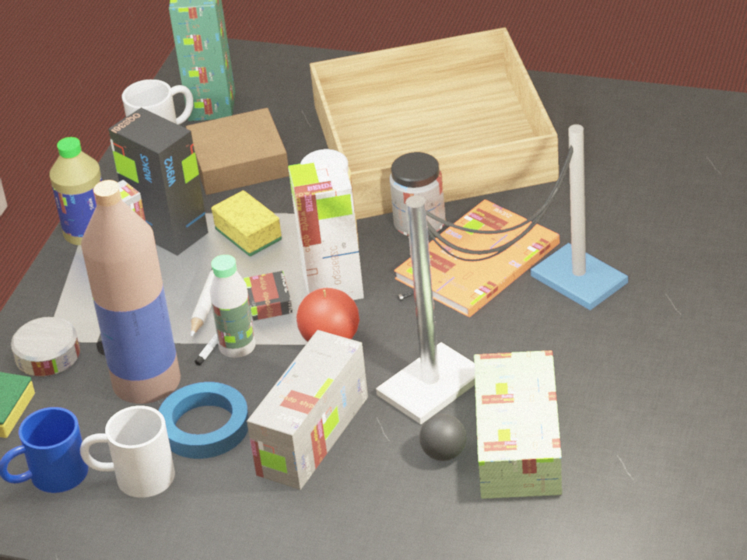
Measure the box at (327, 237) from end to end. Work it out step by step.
Real span ≈ 17.3 cm
Opposite edges: (317, 161), (334, 288)
Apparent span = √((334 − 317)² + (288 − 161)²) = 128 px
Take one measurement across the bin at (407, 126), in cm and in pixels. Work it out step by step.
Real span ≈ 30.8 cm
Opposite edges: (327, 142), (540, 101)
Apparent span = √((540 − 327)² + (142 − 101)²) = 217 px
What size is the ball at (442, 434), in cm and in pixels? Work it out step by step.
Real span ≈ 5.6 cm
Opposite edges: (442, 414), (442, 460)
Apparent span = 460 − 414 = 46 px
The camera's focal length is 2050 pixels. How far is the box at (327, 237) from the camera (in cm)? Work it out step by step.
Distance from the camera = focal length × real span ÷ apparent span = 2050 × 17.3 ÷ 128 = 277.1 cm
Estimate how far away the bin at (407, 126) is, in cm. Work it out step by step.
Distance from the camera = focal length × real span ÷ apparent span = 2050 × 30.8 ÷ 217 = 291.0 cm
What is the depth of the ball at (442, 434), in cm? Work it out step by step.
Distance from the camera = focal length × real span ÷ apparent span = 2050 × 5.6 ÷ 46 = 249.6 cm
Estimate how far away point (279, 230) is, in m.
2.816
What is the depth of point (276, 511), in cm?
243.7
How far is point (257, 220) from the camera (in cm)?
280.3
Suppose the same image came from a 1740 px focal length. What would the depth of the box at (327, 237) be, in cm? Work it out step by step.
Distance from the camera = focal length × real span ÷ apparent span = 1740 × 17.3 ÷ 128 = 235.2 cm
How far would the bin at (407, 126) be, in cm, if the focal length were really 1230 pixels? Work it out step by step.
Distance from the camera = focal length × real span ÷ apparent span = 1230 × 30.8 ÷ 217 = 174.6 cm
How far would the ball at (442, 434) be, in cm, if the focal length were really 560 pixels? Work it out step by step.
Distance from the camera = focal length × real span ÷ apparent span = 560 × 5.6 ÷ 46 = 68.2 cm
